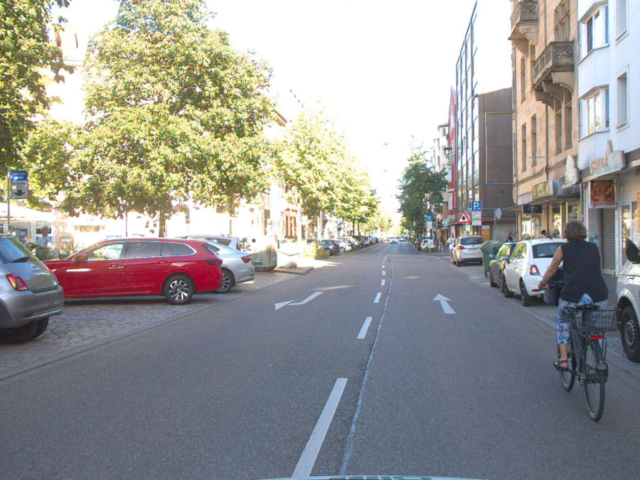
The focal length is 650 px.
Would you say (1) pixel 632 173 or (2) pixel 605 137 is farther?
(2) pixel 605 137

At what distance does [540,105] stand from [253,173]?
57.5 feet

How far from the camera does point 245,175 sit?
2390 centimetres

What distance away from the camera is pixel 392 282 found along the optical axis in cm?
2333

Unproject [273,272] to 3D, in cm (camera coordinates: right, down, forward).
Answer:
(-210, 137, 2899)

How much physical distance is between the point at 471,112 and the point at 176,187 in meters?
48.4

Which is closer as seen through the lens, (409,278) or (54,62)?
(54,62)

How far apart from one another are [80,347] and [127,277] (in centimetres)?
557

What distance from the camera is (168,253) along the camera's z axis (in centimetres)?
1508

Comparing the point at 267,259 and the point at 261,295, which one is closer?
the point at 261,295

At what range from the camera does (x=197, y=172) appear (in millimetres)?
24190

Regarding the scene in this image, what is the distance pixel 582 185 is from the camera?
25772mm

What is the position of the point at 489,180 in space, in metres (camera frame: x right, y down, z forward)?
(15.80, -5.31, 59.70)

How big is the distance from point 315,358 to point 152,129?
53.5 ft

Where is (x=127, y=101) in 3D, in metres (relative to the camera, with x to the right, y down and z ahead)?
(-6.92, -4.75, 23.50)

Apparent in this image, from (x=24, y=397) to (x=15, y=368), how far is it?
4.97ft

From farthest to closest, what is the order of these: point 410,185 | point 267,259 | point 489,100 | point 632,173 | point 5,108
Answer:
point 410,185, point 489,100, point 267,259, point 632,173, point 5,108

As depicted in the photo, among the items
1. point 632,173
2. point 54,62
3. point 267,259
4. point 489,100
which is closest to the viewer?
point 54,62

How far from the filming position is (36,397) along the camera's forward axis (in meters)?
6.34

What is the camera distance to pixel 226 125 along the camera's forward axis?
25.0m

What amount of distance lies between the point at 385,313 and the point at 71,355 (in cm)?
675

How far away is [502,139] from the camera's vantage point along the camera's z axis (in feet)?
195

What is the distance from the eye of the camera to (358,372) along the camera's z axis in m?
7.39
